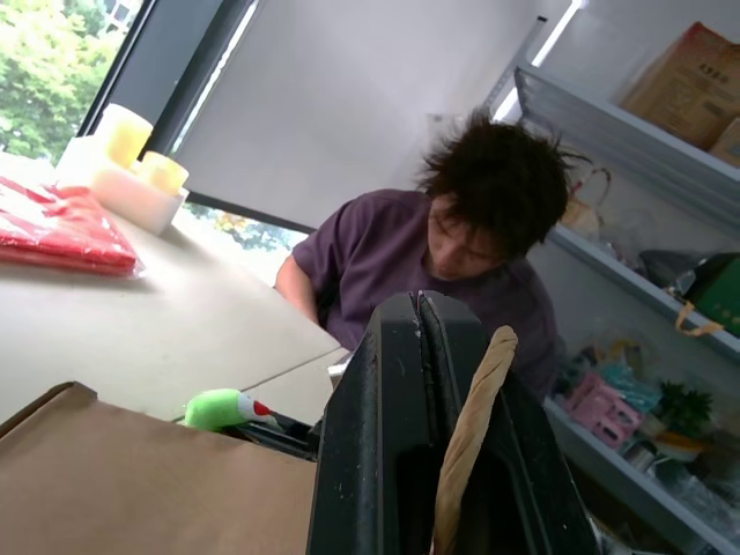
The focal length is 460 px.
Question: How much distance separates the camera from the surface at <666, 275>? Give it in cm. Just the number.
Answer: 137.1

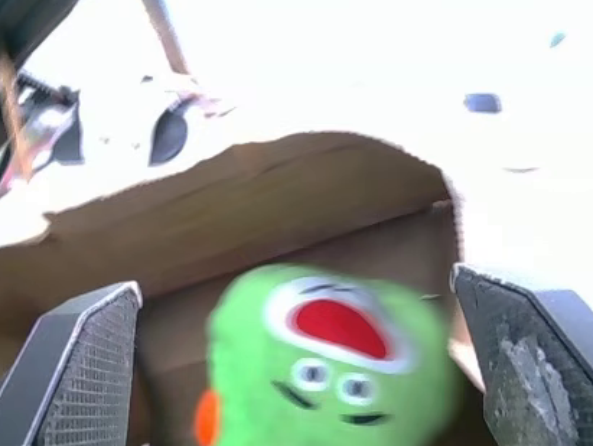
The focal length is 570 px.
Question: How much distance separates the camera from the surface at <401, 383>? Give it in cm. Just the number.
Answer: 20.0

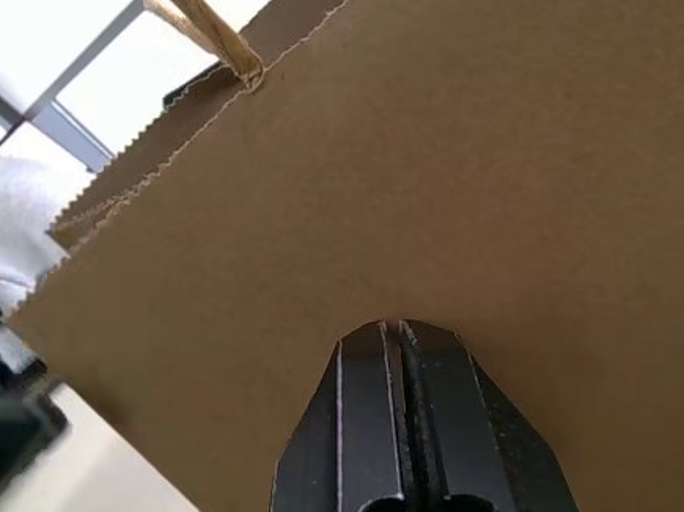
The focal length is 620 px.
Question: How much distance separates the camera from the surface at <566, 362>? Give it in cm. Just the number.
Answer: 9.7

